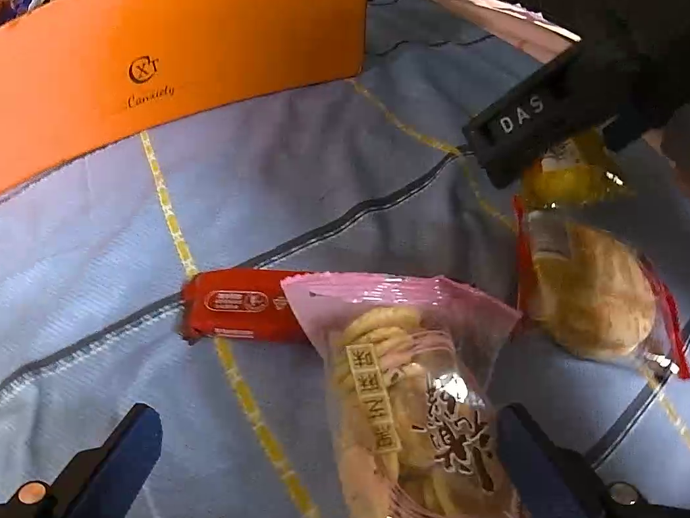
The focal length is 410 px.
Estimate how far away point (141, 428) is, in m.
0.094
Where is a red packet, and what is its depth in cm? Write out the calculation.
Location: (227, 302)
Opposite edges: (244, 268), (244, 339)
Span in the image = 339 - 268 = 71 px
Actual span ≈ 2.7 cm
Distance from the camera = focal length * actual span / span in the image = 410 * 2.7 / 71 = 15.6 cm
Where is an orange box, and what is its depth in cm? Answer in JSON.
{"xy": [198, 26], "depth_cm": 20.8}
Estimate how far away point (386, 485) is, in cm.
10.2
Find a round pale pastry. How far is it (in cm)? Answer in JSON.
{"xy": [596, 296], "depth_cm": 14.1}
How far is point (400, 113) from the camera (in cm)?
24.9
